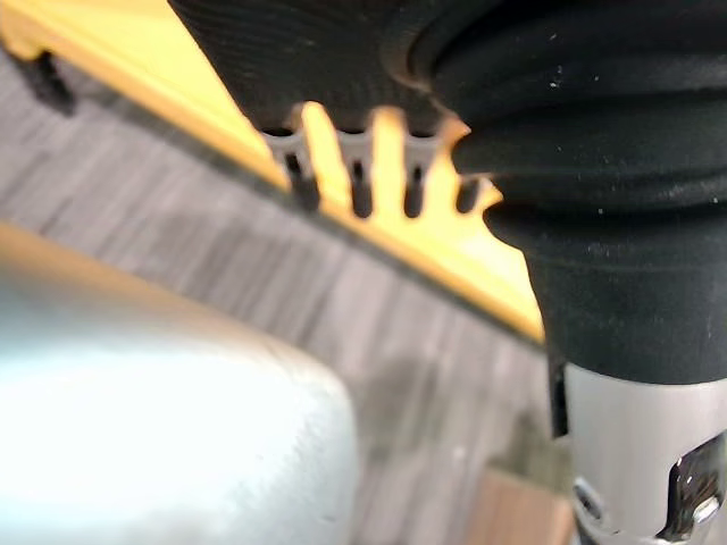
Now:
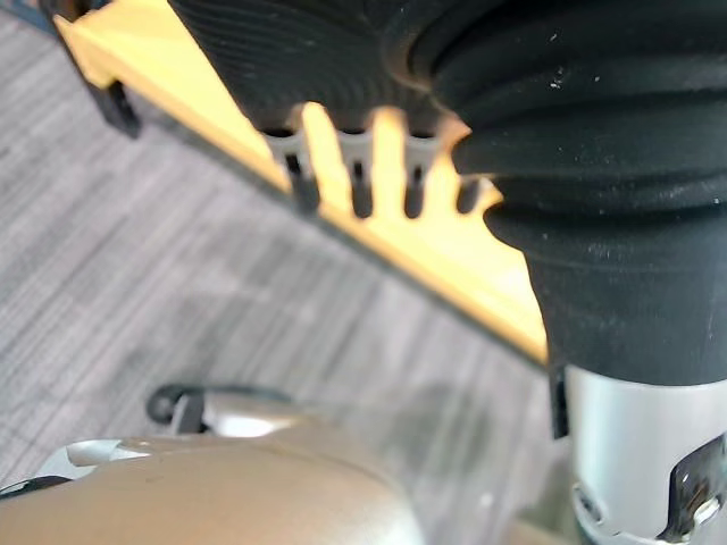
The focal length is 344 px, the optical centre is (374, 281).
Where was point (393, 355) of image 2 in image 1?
[364, 326]
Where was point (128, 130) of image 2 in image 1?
[62, 106]
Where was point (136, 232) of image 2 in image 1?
[82, 216]
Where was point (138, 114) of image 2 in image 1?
[70, 88]
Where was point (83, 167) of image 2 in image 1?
[15, 149]
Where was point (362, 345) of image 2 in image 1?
[333, 318]
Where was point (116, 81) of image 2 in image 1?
[45, 52]
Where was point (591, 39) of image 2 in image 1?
on the gripper
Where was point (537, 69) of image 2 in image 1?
on the gripper
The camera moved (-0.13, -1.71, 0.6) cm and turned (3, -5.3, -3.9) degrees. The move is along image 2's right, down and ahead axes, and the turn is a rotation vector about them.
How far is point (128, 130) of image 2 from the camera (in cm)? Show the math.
In image 1: (62, 106)
Lens distortion: small
Without the rotation = (62, 106) rotated by (-3, 5.3, 3.9) degrees = (133, 122)
Parallax in y = 122 - 130 = -8 px, too small to triangulate
Depth ≈ 52.5 cm
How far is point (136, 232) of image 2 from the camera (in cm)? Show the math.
In image 1: (82, 216)
Lens distortion: small
Without the rotation = (82, 216) rotated by (-3, 5.3, 3.9) degrees = (139, 221)
Parallax in y = 221 - 232 = -11 px
Pixels from centre = 221 - 281 = -60 px
Depth = (focal length · move down - pixels from centre · move ahead) / parallax = (344 · (-1.71) - (-60) · 0.6) / (-11) = (-588.24 - (-36)) / (-11) = -552.24 / (-11) = 50.2 cm
